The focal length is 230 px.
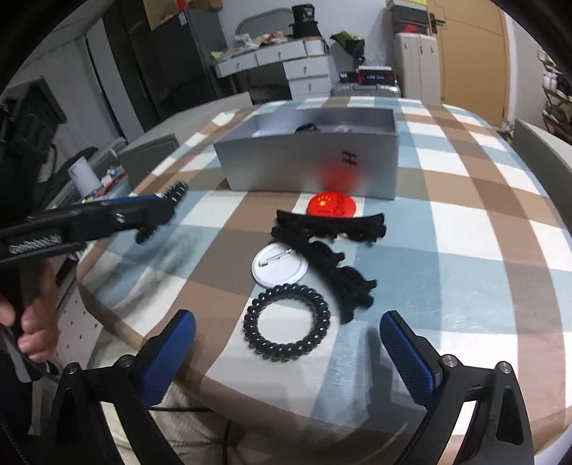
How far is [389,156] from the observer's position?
16.3cm

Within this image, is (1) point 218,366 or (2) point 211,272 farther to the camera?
(2) point 211,272

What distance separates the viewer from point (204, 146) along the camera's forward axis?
17.26 inches

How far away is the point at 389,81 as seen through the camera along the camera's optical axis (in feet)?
3.570

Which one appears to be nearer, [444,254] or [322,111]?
[444,254]

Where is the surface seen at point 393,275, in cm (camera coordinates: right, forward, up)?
(7.1, 13.7, -2.8)

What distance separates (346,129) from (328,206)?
122mm

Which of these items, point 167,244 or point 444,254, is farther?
point 167,244

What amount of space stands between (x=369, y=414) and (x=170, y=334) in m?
0.103

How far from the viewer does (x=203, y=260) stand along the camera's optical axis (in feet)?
0.616

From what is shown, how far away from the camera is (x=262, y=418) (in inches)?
3.54

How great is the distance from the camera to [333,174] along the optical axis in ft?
0.646

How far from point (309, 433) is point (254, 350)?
0.196 feet

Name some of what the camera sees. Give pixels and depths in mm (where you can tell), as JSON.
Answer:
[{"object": "white pin badge", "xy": [279, 265], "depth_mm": 163}, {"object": "red badge", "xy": [330, 204], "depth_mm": 193}, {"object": "smaller black spiral hair tie", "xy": [286, 324]}, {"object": "silver box", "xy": [312, 164], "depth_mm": 197}]

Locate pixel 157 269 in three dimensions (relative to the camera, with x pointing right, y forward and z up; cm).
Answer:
(-12.5, 19.3, -3.4)

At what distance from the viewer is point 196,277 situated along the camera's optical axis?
0.175 metres

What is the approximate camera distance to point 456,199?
0.174m
